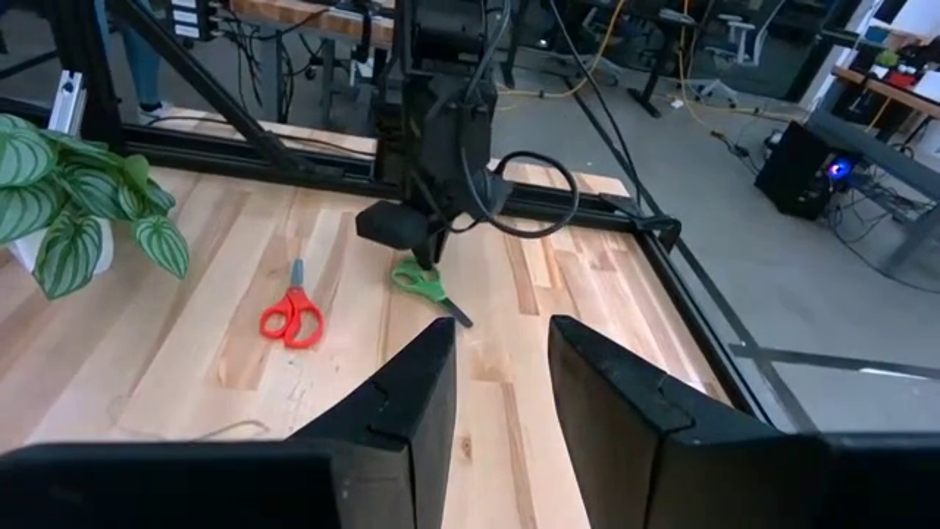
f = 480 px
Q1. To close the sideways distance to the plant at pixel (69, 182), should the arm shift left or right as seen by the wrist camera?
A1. left

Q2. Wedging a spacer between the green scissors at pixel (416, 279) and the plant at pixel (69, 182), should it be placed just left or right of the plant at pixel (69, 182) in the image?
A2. right

